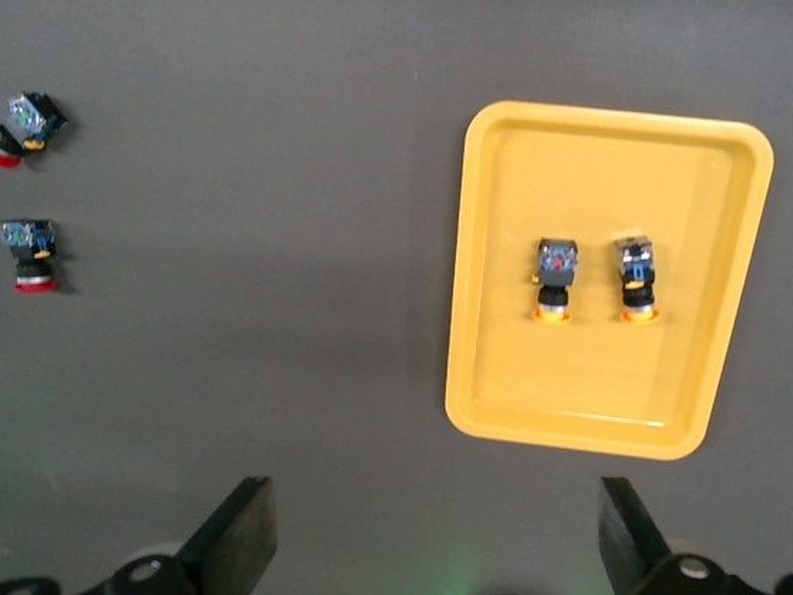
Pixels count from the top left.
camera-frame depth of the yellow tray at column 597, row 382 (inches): 23.0
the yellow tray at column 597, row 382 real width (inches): 10.4
